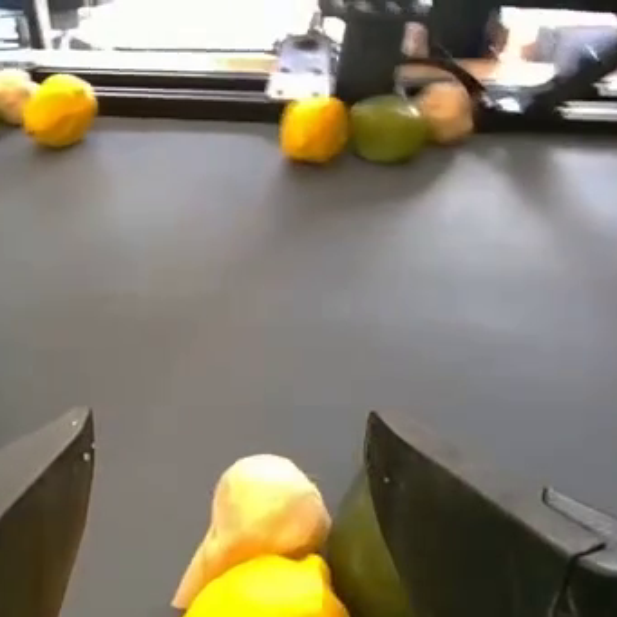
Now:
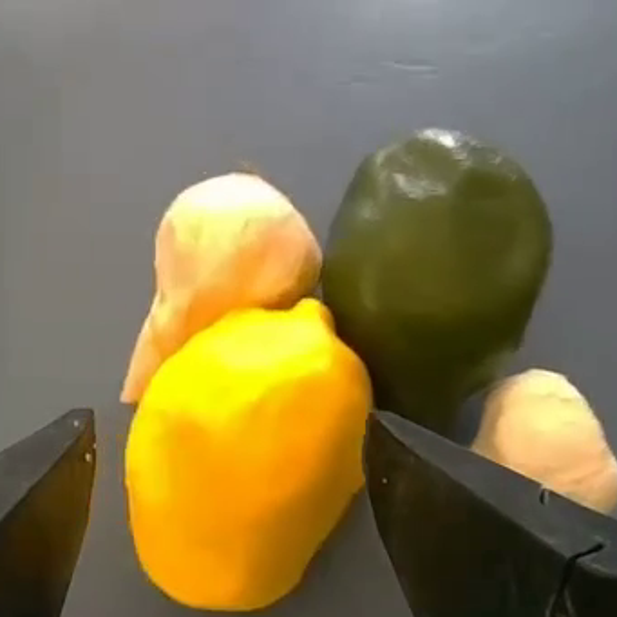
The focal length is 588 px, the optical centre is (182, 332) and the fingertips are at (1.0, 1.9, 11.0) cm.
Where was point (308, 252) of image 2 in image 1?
[320, 520]
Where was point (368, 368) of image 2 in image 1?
[349, 612]
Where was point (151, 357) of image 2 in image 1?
[199, 576]
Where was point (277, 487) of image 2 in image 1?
out of view
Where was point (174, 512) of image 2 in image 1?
out of view
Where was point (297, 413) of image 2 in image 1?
out of view
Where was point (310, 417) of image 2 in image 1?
out of view
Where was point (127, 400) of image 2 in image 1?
[177, 606]
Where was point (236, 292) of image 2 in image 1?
[265, 541]
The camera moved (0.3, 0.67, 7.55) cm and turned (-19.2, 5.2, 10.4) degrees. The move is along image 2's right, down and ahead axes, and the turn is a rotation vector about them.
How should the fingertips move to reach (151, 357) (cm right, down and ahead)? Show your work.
Same point in image 1: (199, 576)
Lens distortion: small
Corrected for the turn = (199, 576) rotated by (19.2, -5.2, -10.4) degrees = (170, 365)
Parallax in x = 170 - 151 = 19 px
Pixels from centre = 170 - 182 = -12 px
Depth = (focal length * move right - pixels from centre * move ahead) / parallax = (588 * 0.3 - (-12) * 7.55) / 19 = (176.4 - (-90.6)) / 19 = 267 / 19 = 14.1 cm
Right of the camera = (x - centre x) * depth / focal length = (151 - 182) * 14.1 / 588 = -0.7 cm
Down from the camera = (y - centre y) * depth / focal length = (357 - 332) * 14.1 / 588 = 0.6 cm
From the fingertips = (right, down, depth) - fingertips = (-0.7, 0.6, 14.1) - (1.0, 1.9, 11.0) = (-1.7, -1.3, 3.1) cm
Between the fingers? no
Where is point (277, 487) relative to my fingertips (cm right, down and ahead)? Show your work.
Same point in image 1: out of view, so can't triangulate
Depth by eye: about 10.9 cm
Right of the camera = (x - centre x) * depth / focal length = (277 - 182) * 10.9 / 588 = 1.8 cm
Down from the camera = (y - centre y) * depth / focal length = (487 - 332) * 10.9 / 588 = 2.9 cm
From the fingertips = (right, down, depth) - fingertips = (1.8, 2.9, 10.9) - (1.0, 1.9, 11.0) = (0.8, 1.0, -0.1) cm
Between the fingers? yes
